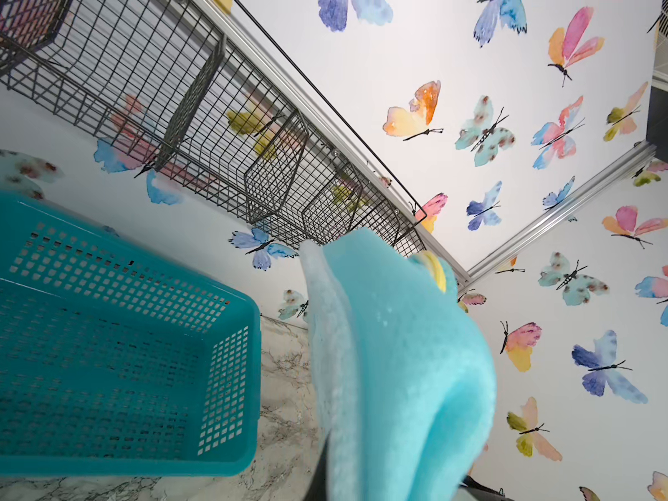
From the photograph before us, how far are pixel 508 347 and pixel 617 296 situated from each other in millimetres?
265

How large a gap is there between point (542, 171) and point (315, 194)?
1.804ft

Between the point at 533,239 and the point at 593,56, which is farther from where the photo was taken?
the point at 533,239

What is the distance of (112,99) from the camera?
38.8 cm

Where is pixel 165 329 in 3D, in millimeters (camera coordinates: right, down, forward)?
(-279, 124, 500)

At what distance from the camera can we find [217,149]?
451mm

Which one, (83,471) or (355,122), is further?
(355,122)

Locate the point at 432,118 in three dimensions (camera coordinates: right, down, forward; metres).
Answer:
(0.183, -0.226, 0.503)

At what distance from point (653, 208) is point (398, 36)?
71.1 cm

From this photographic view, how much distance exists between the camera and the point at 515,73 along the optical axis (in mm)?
474

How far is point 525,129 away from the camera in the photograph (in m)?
0.55

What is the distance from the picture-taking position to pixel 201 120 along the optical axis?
420 mm

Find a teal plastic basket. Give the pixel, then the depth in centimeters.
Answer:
[88,338], 41.8 centimeters

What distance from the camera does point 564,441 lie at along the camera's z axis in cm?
56.2

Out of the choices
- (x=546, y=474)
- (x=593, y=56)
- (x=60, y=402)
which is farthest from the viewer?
(x=546, y=474)

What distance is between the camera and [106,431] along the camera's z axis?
1.221ft

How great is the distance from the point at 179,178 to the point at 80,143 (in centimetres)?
11.3

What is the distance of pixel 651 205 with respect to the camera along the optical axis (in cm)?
59.5
